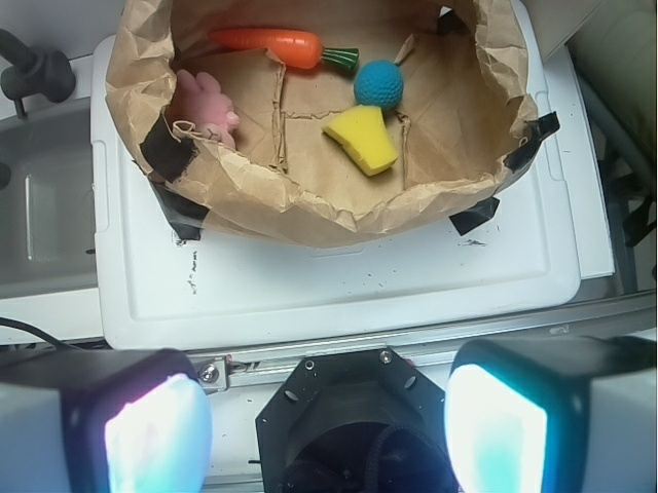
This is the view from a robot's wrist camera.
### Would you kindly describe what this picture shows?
A gripper's camera looks down at an open brown paper bag holding a few colourful objects, resting on a white plastic surface.

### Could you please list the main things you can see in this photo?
I can see a brown paper bag, several small toy-like items inside it, a white plastic lid or tray, black tape and parts of a gripper.

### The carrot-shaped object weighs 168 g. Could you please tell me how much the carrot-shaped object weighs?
The carrot-shaped object weighs 168 g.

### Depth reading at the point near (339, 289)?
285 millimetres

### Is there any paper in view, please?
Yes, there is.

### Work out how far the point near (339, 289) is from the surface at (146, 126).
184 millimetres

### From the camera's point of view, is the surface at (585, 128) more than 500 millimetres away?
no

